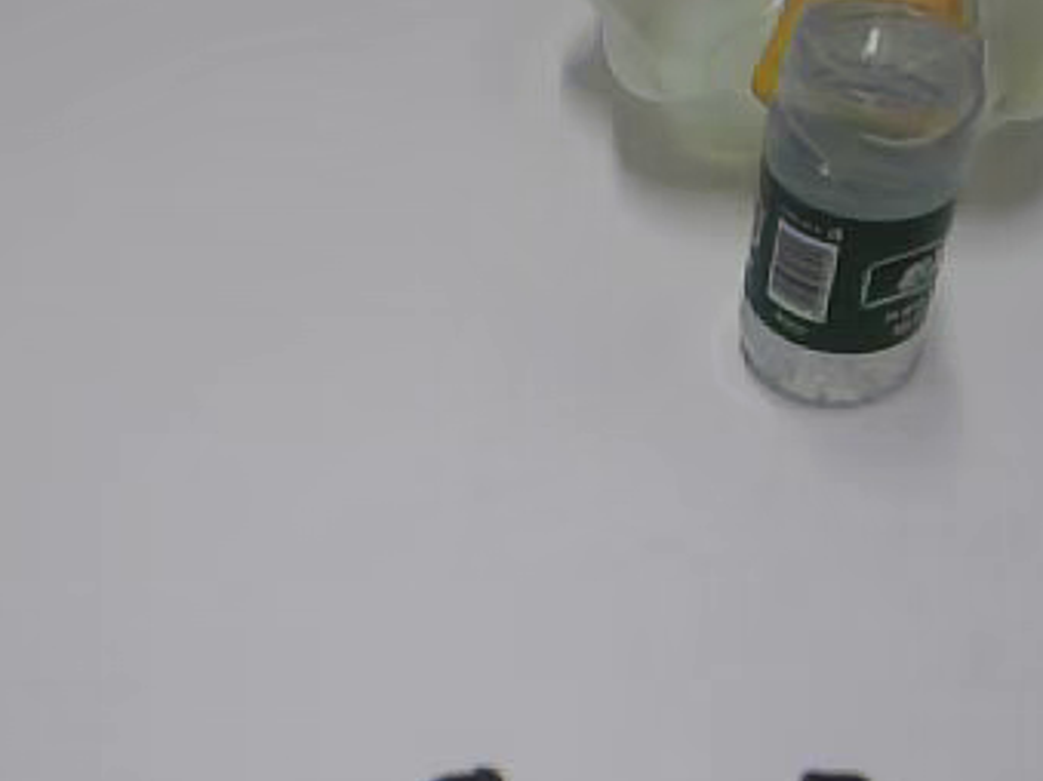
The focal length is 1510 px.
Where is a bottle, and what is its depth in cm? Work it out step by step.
Pixel: (875, 103)
Edge pixels: (773, 97), (974, 120)
Apparent size = √((974 - 773)² + (120 - 97)²) = 202 px
Actual size ≈ 5.5 cm
Depth = focal length · actual size / apparent size = 1510 · 5.5 / 202 = 41.1 cm
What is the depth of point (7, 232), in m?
0.519
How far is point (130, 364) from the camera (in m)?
0.479
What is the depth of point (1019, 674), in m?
0.412
